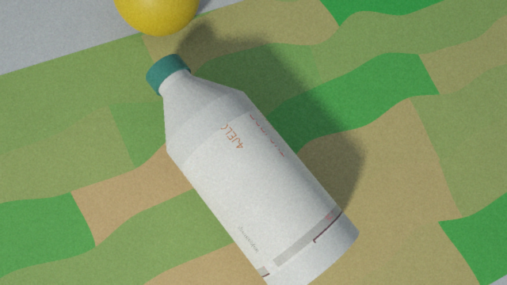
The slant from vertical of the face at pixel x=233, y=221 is 29 degrees.
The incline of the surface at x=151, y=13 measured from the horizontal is 65 degrees.
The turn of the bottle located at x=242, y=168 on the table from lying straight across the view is 51 degrees.
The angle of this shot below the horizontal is 71 degrees.
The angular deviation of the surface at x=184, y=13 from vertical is 12 degrees.
